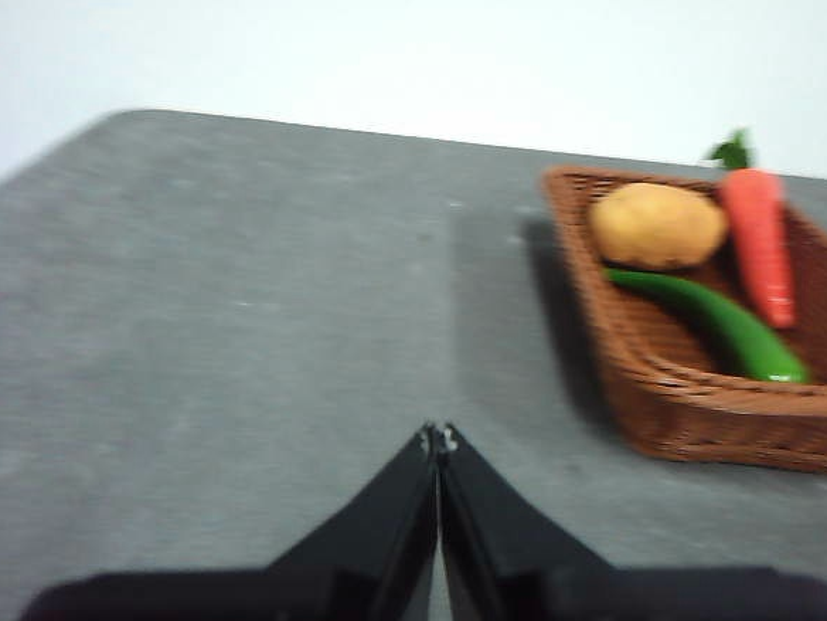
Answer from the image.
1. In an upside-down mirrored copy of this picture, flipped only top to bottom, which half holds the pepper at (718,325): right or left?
Right
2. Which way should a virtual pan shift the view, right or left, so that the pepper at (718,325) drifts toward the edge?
Left
